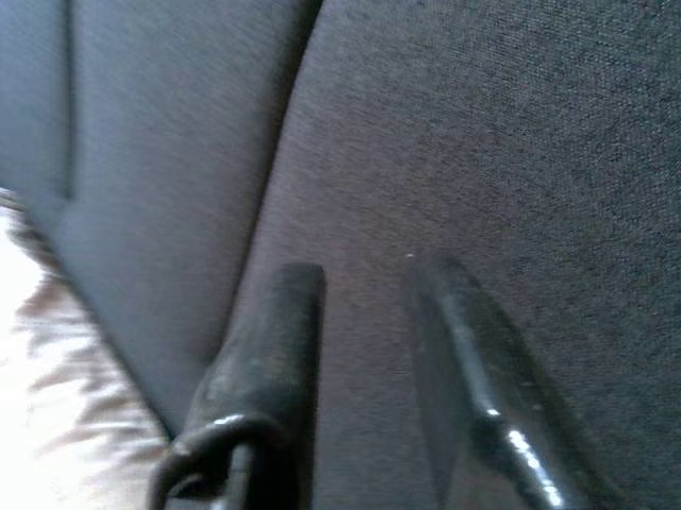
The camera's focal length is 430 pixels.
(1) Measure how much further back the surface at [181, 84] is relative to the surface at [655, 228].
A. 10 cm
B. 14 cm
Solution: B
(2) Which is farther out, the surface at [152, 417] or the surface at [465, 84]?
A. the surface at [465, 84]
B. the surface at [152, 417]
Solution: B
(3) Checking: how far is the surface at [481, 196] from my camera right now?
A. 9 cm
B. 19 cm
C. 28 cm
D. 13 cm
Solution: B
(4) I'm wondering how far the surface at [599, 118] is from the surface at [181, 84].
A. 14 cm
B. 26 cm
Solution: B
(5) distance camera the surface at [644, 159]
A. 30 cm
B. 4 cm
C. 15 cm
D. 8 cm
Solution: C
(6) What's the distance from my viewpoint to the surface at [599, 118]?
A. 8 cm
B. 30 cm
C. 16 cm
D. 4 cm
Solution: C
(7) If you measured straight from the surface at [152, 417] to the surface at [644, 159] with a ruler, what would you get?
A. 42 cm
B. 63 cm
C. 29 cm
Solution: A
